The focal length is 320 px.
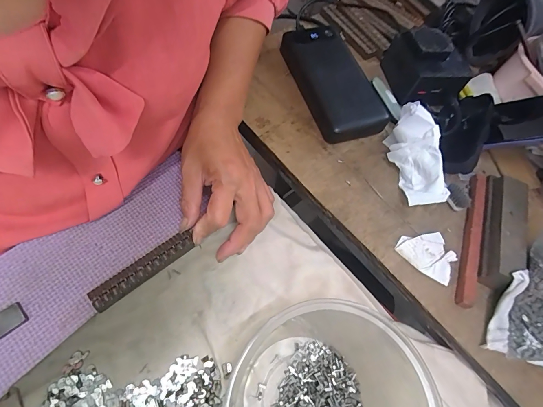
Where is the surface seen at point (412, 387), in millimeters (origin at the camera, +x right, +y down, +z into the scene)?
(113, 148, 262)

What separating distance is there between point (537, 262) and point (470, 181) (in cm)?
10.9

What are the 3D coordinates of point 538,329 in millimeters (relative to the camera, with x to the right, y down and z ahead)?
(217, 103, 269)

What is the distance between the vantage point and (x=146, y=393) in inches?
9.59

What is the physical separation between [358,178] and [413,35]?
0.182 m

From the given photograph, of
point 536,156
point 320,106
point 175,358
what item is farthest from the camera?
point 536,156

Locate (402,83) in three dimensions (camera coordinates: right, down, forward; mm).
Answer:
(154, -142, 384)

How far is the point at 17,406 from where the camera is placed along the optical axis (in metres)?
0.221

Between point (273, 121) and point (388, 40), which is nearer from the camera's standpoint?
point (273, 121)

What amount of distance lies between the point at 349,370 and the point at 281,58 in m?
0.351

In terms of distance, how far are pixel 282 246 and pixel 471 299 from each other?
170mm

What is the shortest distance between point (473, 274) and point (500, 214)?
67mm

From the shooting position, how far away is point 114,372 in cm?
24.7

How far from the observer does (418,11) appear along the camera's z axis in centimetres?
46.3

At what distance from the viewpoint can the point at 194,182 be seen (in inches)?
11.41

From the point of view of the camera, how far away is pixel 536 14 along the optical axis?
372 millimetres

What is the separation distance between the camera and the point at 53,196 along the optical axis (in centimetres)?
28.1

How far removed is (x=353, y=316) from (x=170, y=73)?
25.4 centimetres

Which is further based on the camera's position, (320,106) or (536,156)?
(536,156)

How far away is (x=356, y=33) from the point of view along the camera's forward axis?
43.2 cm

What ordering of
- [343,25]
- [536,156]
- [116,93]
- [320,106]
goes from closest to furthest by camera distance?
[116,93], [320,106], [536,156], [343,25]

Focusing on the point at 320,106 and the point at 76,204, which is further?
the point at 320,106

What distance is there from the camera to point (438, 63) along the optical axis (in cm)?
36.8
